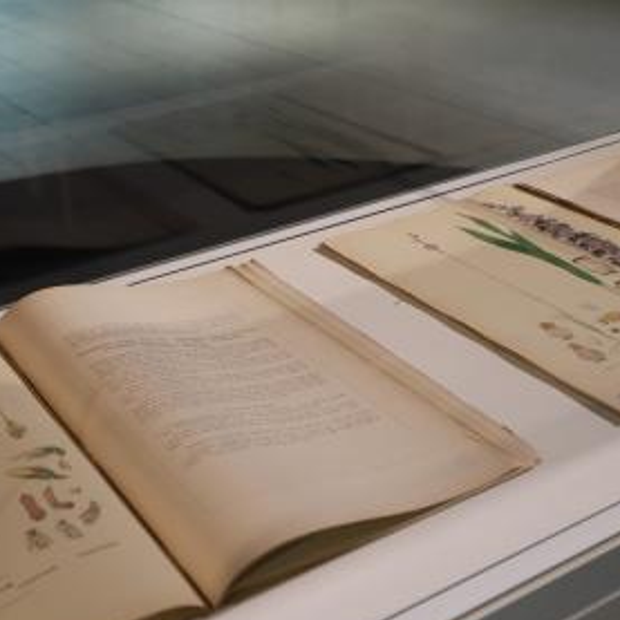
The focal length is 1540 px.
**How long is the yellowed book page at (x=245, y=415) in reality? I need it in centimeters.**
~36.0 cm

